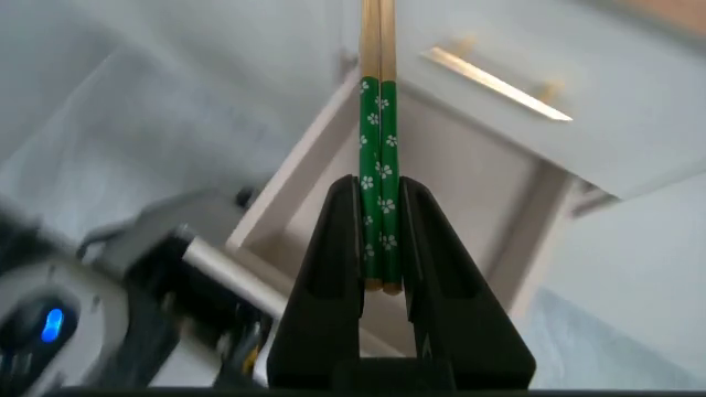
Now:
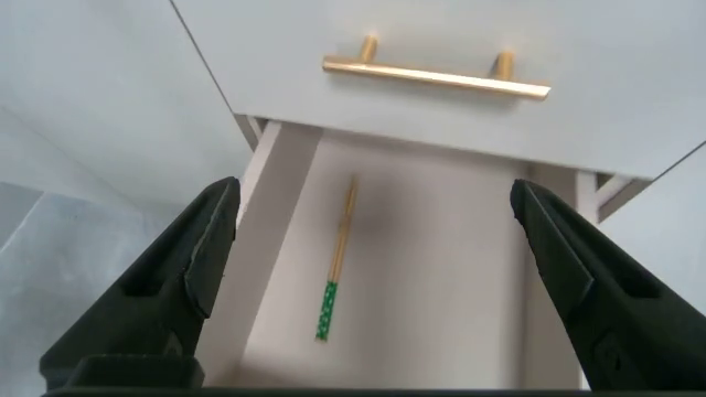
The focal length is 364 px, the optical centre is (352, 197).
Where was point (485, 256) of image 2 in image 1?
[486, 208]
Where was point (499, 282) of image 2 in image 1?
[488, 230]
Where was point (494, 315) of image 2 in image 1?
[476, 251]
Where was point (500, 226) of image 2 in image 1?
[506, 189]
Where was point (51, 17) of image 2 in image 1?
out of view
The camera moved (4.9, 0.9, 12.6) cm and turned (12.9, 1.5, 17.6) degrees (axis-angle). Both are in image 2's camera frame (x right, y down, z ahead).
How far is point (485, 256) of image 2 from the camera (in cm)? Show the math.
Same point in image 1: (486, 208)
Lens distortion: small
Without the rotation = (486, 208) rotated by (-12.9, -1.5, -17.6) degrees = (488, 249)
Disparity in y = 249 - 256 = -7 px, too small to triangulate
Estimated depth: about 48.9 cm
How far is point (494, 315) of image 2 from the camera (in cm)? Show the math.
Same point in image 1: (476, 251)
Lens distortion: small
Without the rotation = (476, 251) rotated by (-12.9, -1.5, -17.6) degrees = (495, 295)
Disparity in y = 295 - 315 = -20 px
Pixels from centre = 295 - 197 = 98 px
Depth = (focal length * move down - pixels from centre * move ahead) / disparity = (364 * 0.9 - 98 * 12.6) / (-20) = (327.6 - 1234.8) / (-20) = -907.2 / (-20) = 45.4 cm
